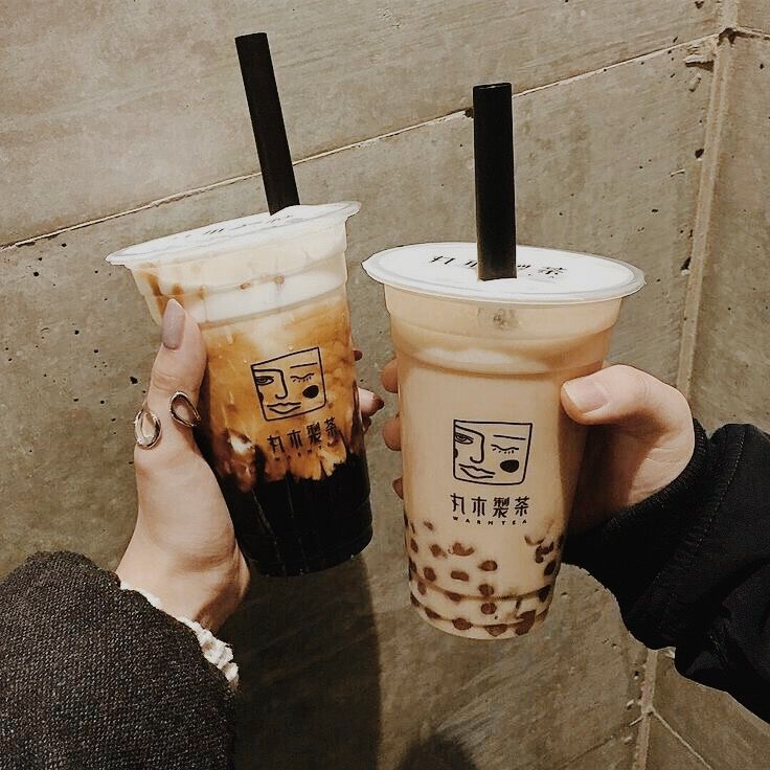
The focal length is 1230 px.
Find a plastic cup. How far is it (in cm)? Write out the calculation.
Location: (493, 422)
Edge pixels: (477, 638), (518, 249)
Apparent span = √((518 − 477)² + (638 − 249)²) = 391 px
True span ≈ 13.6 cm
Depth = focal length × true span / apparent span = 1230 × 13.6 / 391 = 42.8 cm
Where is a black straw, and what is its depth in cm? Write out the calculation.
Location: (494, 181)
Edge pixels: (492, 85), (498, 277)
Apparent span = √((498 − 492)² + (277 − 85)²) = 192 px
True span ≈ 6.3 cm
Depth = focal length × true span / apparent span = 1230 × 6.3 / 192 = 40.4 cm
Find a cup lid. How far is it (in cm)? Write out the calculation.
Location: (522, 289)
Edge pixels: (363, 266), (643, 282)
Apparent span = √((643 − 363)² + (282 − 266)²) = 280 px
True span ≈ 9.5 cm
Depth = focal length × true span / apparent span = 1230 × 9.5 / 280 = 41.7 cm
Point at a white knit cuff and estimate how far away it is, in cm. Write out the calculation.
Location: (203, 638)
Edge pixels: (121, 581), (238, 675)
Apparent span = √((238 − 121)² + (675 − 581)²) = 150 px
True span ≈ 5.6 cm
Depth = focal length × true span / apparent span = 1230 × 5.6 / 150 = 45.9 cm
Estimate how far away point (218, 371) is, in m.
0.43
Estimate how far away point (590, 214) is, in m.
0.61
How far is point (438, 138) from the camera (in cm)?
55.1
